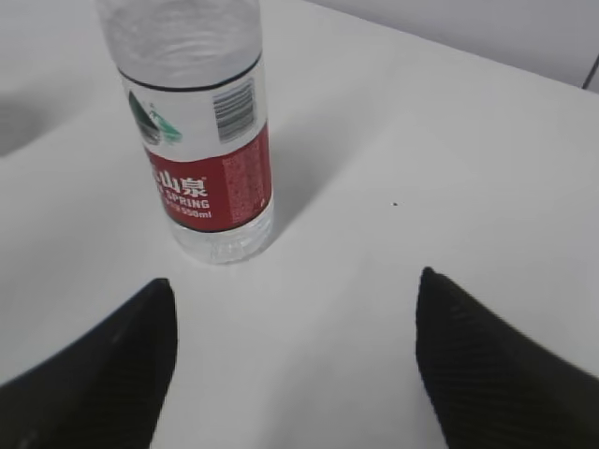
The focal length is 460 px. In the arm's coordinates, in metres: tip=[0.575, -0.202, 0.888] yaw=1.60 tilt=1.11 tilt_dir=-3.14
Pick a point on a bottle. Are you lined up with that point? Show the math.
Bottle: pixel (188, 55)
Where the gripper would land if it went straight down: (279, 421)
Error right in the picture ~ -0.038 m
Error up in the picture ~ 0.091 m
Picture right, in the arm's axes = (cos(yaw), sin(yaw)) = (cos(1.60), sin(1.60)) = (-0.029, 1.000)
Picture up, in the arm's axes = (-sin(yaw), cos(yaw)) = (-1.000, -0.029)
Move = error right * picture right + error up * picture up = -0.038 * (-0.029, 1.000) + 0.091 * (-1.000, -0.029) = (-0.090, -0.041) m
Goal = tip + move = (0.575, -0.202) + (-0.090, -0.041) = (0.485, -0.243) m
Length of the move = sqrt((-0.090)**2 + (-0.041)**2) = 0.099 m
Lined up (within 0.02 m)? 0.099 >= 0.02, so no
